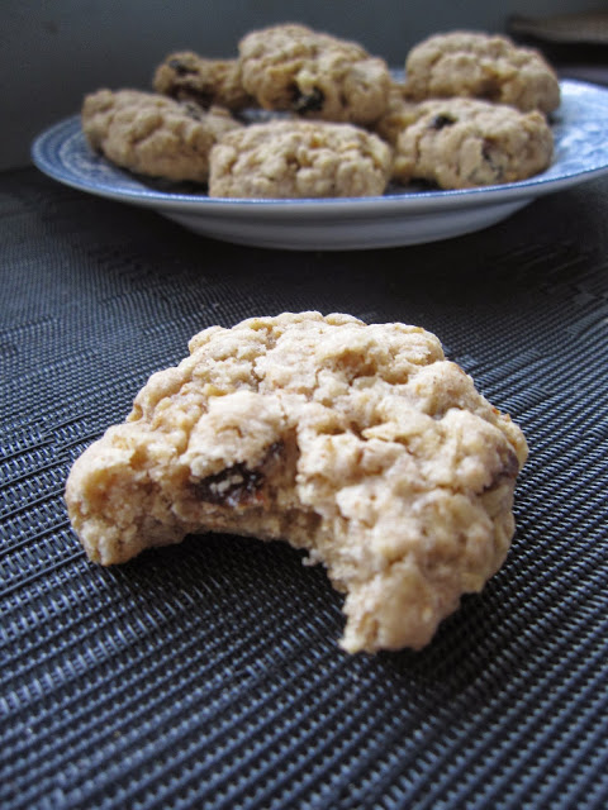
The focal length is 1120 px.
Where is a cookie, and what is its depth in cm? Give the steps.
Location: (317, 465)
Edges: (96, 442), (511, 495)
Apparent size = sqrt((511 - 96)^2 + (495 - 442)^2) = 418 px
True size: about 6.0 cm
Depth = focal length * true size / apparent size = 1120 * 6.0 / 418 = 16.1 cm
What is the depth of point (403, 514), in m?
0.153
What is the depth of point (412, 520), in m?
0.152
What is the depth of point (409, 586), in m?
0.150
